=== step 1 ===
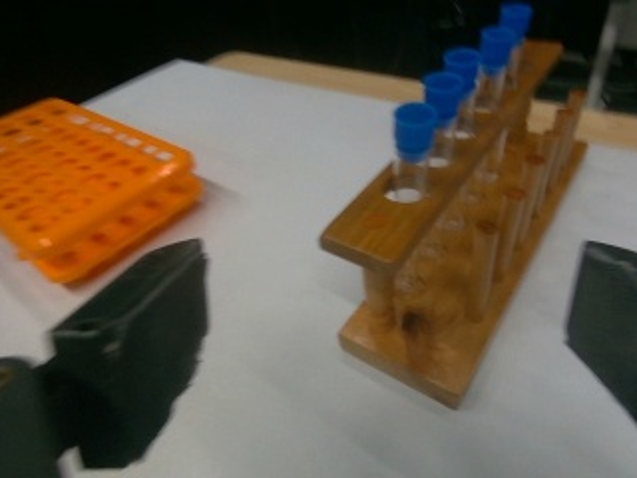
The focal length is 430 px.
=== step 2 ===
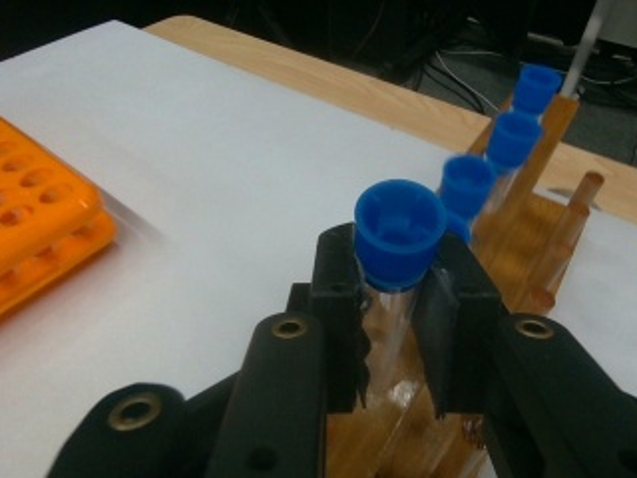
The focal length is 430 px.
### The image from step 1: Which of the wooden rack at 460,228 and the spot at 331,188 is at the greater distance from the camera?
The spot at 331,188

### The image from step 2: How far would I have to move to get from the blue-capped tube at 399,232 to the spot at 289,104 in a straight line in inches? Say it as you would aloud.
Fourteen inches

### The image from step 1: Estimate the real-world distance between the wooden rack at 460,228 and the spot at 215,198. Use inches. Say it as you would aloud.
Eight inches

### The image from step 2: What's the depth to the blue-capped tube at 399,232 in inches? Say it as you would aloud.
Three inches

